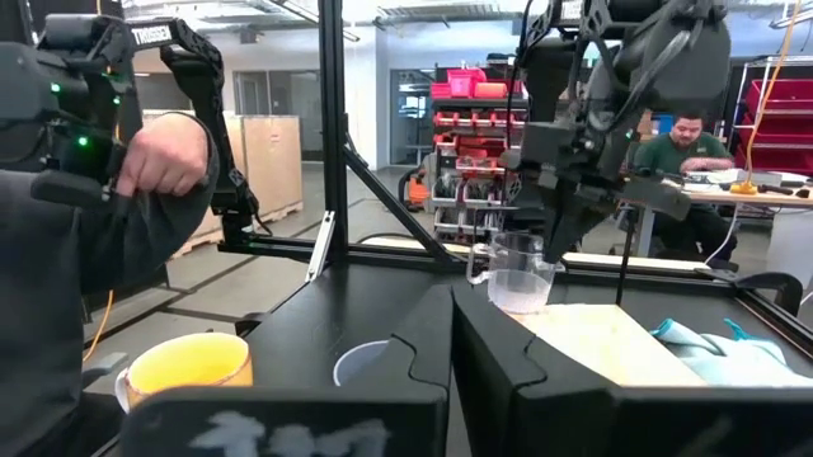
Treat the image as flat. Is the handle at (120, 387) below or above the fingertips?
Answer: Below.
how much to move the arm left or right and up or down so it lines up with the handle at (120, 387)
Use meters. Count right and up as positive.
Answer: (-0.222, -0.157)
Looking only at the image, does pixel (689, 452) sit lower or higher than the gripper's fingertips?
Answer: Lower.
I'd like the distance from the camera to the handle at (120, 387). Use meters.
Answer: 0.301
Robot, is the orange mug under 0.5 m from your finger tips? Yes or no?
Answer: Yes.
